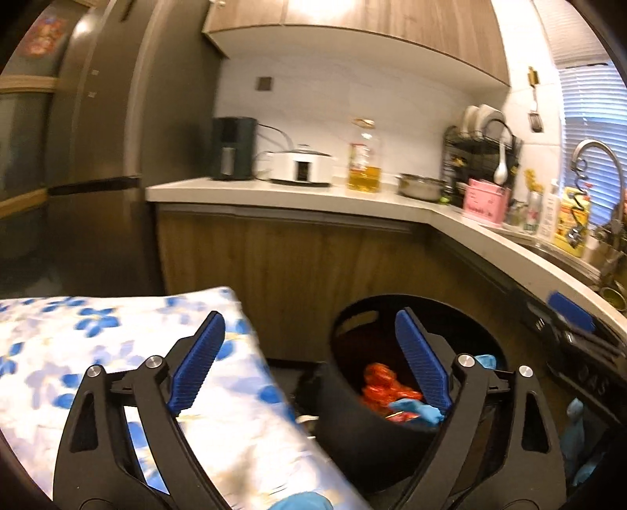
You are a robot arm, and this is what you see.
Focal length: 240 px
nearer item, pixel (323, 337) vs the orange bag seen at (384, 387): The orange bag seen at (384, 387)
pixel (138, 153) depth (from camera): 602 mm
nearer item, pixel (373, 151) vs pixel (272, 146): Pixel (373, 151)
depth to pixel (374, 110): 1108 mm
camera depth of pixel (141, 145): 604 mm
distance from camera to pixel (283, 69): 1035 mm
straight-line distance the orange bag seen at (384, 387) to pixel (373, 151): 950 mm
